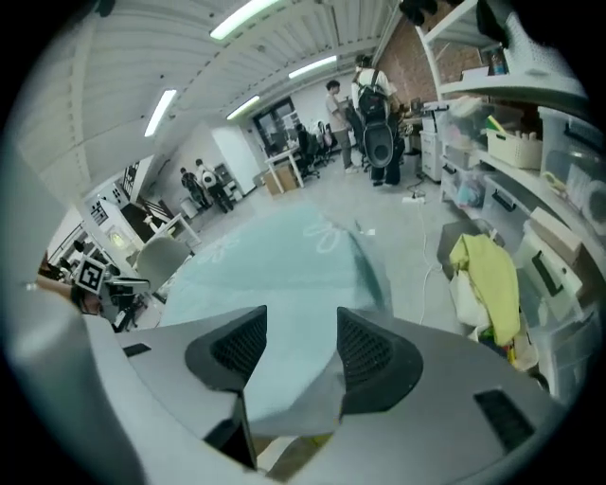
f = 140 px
- the surface at 289,193 range from camera: 2.80 meters
- depth reading for the surface at 374,198: 1.55 meters
- distance camera to the surface at 196,206: 4.74 meters
